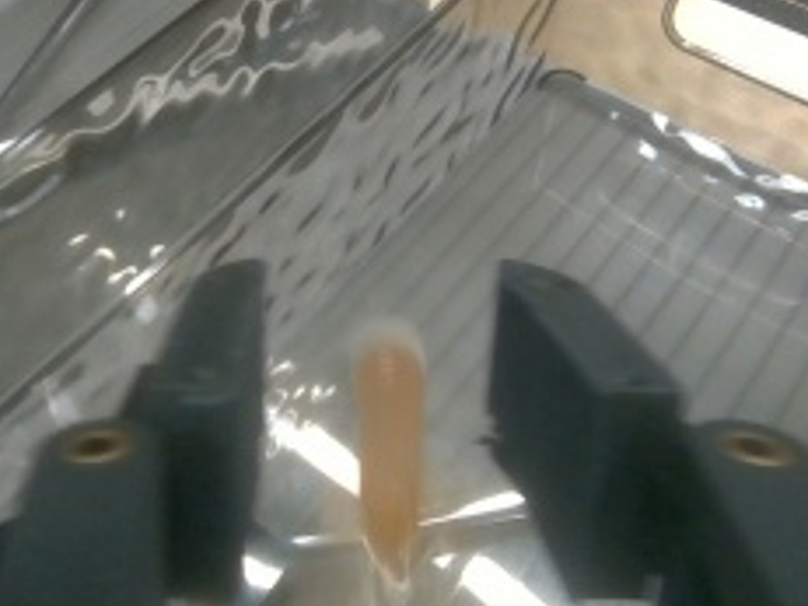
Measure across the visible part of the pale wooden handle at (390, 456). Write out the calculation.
Physical span ≈ 6.9 cm
Opposite edges: (390, 331), (390, 576)
Span in the image = 576 − 331 = 245 px
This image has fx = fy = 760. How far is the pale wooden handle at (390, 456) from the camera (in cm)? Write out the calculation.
Distance = focal length × physical span ÷ span in the image = 760 × 6.9 ÷ 245 = 21.4 cm
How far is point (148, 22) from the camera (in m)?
0.31
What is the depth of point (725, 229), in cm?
24.0
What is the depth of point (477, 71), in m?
0.23
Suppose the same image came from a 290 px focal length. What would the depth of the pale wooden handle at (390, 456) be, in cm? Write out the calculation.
Distance = focal length × physical span ÷ span in the image = 290 × 6.9 ÷ 245 = 8.2 cm
